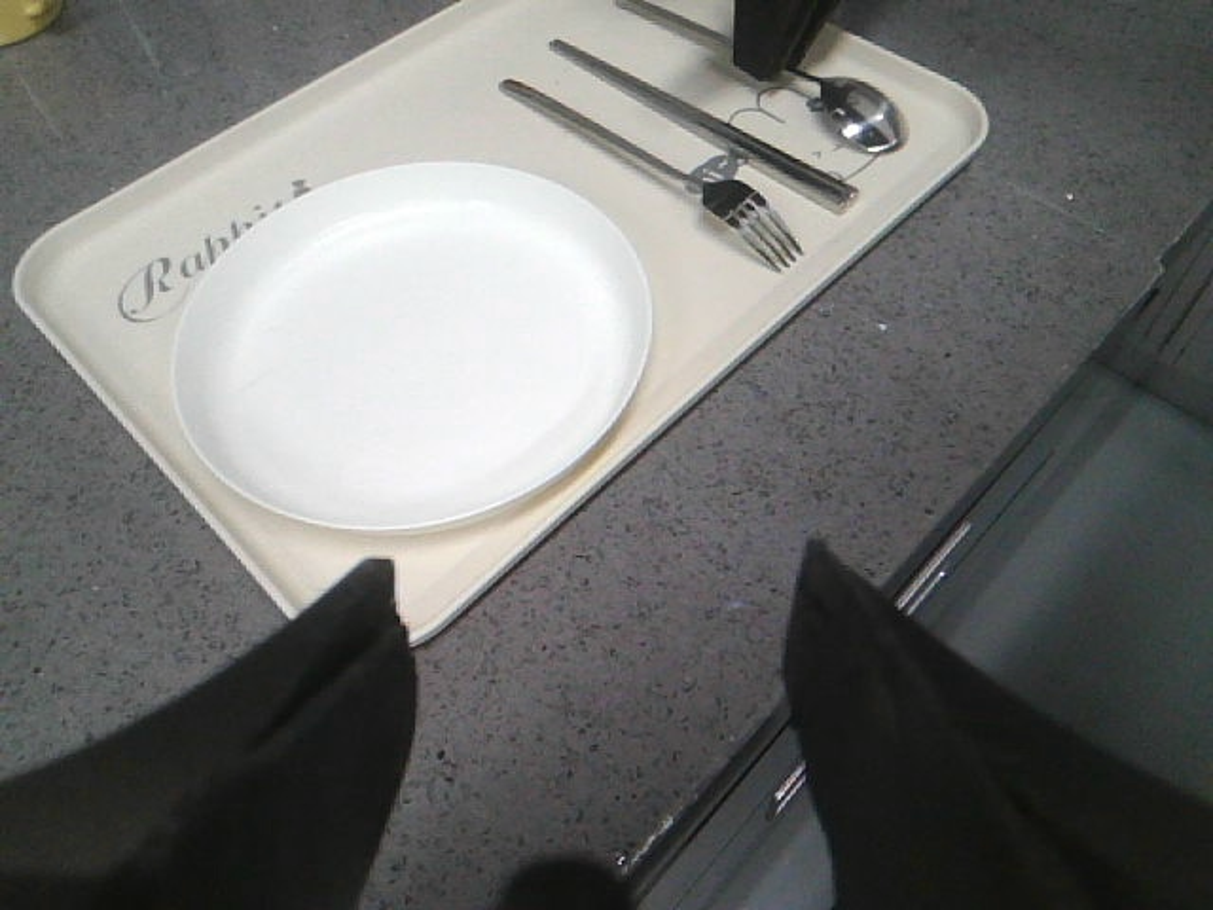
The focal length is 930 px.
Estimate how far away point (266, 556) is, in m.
0.323
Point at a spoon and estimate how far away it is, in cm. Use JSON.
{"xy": [861, 112], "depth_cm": 43.6}
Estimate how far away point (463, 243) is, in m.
0.406
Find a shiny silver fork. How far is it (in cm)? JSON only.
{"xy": [730, 200], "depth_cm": 39.6}
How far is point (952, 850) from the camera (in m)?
0.078
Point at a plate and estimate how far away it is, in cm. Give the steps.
Position in the image: (419, 342)
Endpoints: (175, 346), (649, 346)
Apparent size = 649 - 175 = 474 px
Real size ≈ 18.2 cm
Distance = focal length · real size / apparent size = 930 · 18.2 / 474 = 35.7 cm
